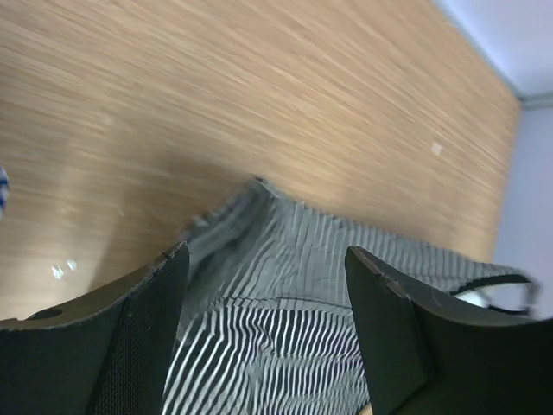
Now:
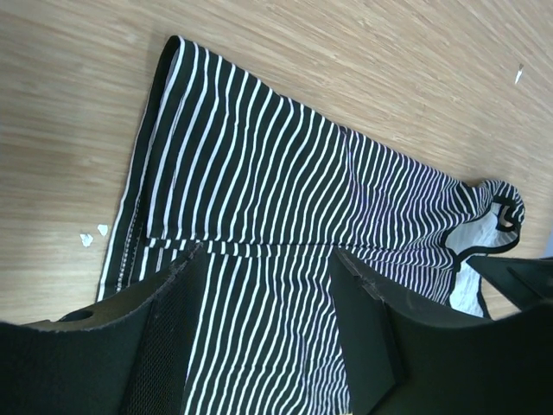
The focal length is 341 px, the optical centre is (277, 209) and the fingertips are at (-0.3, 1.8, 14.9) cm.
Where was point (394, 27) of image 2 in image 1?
[323, 112]
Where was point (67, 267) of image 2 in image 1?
[37, 295]
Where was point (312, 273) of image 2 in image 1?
[258, 321]
